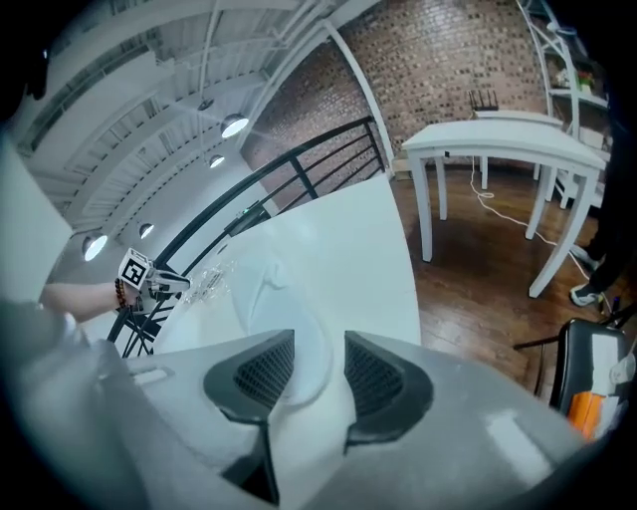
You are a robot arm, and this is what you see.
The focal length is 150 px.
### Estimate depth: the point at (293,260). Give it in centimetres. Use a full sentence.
The range from the camera to the point at (293,260) is 28.1 cm.

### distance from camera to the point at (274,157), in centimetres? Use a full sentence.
The estimated depth of the point at (274,157) from the camera is 418.4 cm.

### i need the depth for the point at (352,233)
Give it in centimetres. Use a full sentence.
The range from the camera to the point at (352,233) is 24.9 cm.

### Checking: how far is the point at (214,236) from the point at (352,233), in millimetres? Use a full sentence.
The vector from the point at (214,236) to the point at (352,233) has a length of 6734 mm.

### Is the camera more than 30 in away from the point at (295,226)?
nope

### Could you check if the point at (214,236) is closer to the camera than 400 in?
yep

